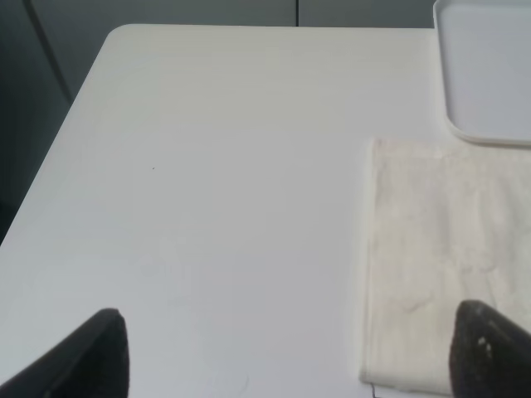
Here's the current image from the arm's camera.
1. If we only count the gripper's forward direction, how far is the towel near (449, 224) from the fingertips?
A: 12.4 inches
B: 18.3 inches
A
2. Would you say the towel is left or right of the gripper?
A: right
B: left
A
